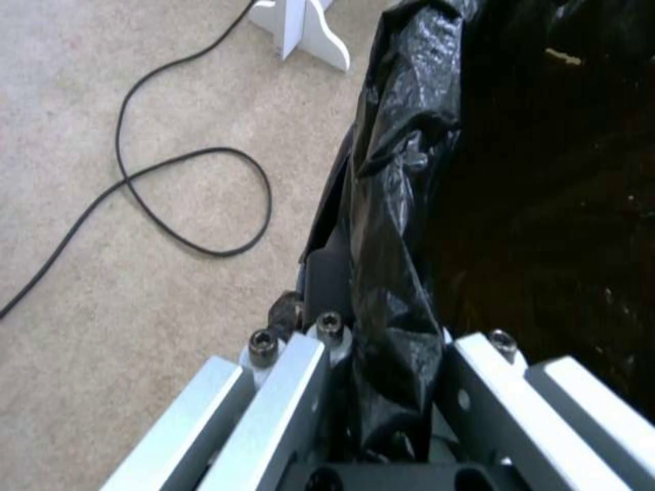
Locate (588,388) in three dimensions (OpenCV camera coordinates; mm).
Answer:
(58, 24, 73)

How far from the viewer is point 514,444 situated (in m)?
0.067

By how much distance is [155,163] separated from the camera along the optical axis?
63.4 cm

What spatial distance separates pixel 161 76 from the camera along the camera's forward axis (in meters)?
0.739

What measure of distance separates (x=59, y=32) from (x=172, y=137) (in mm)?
360

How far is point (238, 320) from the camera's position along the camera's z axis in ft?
1.731

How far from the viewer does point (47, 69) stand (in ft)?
2.253

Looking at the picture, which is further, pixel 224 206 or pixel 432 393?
pixel 224 206

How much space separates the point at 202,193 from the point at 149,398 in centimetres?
28.5

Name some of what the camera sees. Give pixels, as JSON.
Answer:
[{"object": "black cable", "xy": [184, 198]}]

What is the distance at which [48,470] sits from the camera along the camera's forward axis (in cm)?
40.3

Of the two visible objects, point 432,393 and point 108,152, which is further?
point 108,152

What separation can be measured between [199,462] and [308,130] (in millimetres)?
718

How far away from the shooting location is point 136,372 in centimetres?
46.8

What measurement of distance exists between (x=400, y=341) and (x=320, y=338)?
0.025m

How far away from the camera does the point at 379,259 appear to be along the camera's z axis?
9.2cm

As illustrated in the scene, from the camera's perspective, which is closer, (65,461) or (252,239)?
(65,461)

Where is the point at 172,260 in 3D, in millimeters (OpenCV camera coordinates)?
(-257, 20, 552)
